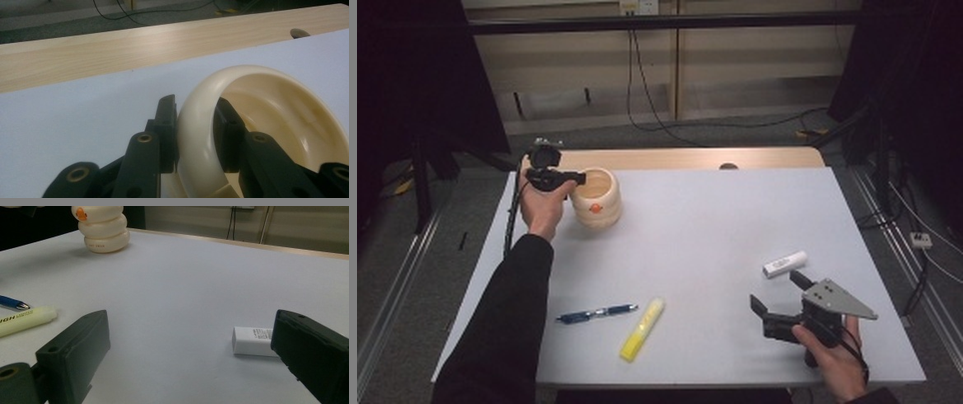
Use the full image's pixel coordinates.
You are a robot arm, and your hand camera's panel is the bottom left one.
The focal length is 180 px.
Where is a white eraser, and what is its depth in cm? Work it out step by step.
Pixel: (252, 342)
Endpoints: (254, 354), (256, 328)
Size in pixels = sqrt((256 - 254)^2 + (354 - 328)^2) = 26 px
Actual size: about 2.4 cm
Distance from the camera = focal length * actual size / size in pixels = 180 * 2.4 / 26 = 16.6 cm
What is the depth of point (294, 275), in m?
0.284
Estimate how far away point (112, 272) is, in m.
0.315
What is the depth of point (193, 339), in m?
0.184
